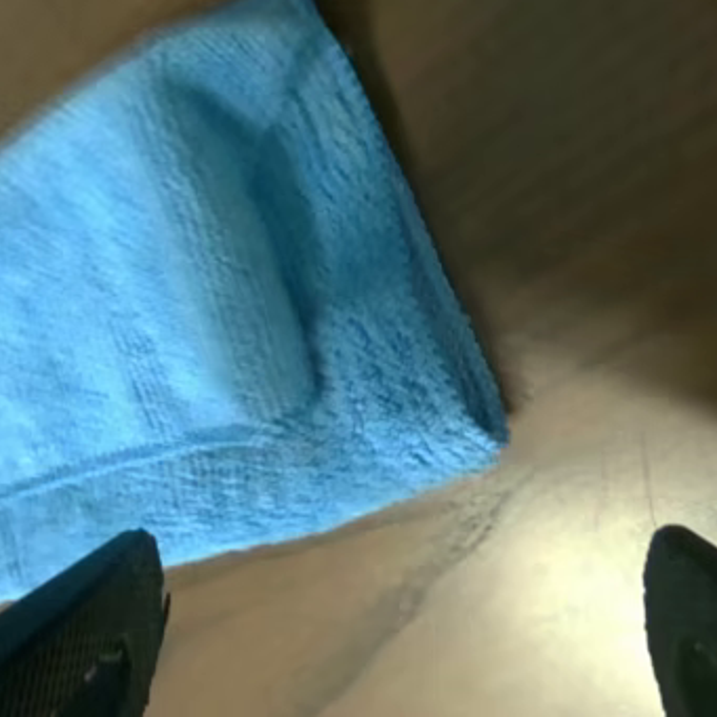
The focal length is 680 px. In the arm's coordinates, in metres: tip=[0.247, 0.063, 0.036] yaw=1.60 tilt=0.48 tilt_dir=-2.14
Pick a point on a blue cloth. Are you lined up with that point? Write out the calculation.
Blue cloth: pixel (144, 341)
Going straight down, the gripper lands at: (489, 469)
Gap right in the image ≈ -0.069 m
Gap up in the image ≈ 0.025 m
Image right, in the arm's axes = (cos(yaw), sin(yaw)) = (cos(1.60), sin(1.60)) = (-0.029, 1.000)
Image up, in the arm's axes = (-sin(yaw), cos(yaw)) = (-1.000, -0.029)
Move = gap right · image right + gap up · image up = -0.069 · (-0.029, 1.000) + 0.025 · (-1.000, -0.029) = (-0.023, -0.070) m
Target = tip + move = (0.247, 0.063) + (-0.023, -0.070) = (0.224, -0.007) m
Length of the move = √((-0.023)² + (-0.070)²) = 0.074 m
Lined up (within 0.02 m)? 0.074 ≥ 0.02, so no
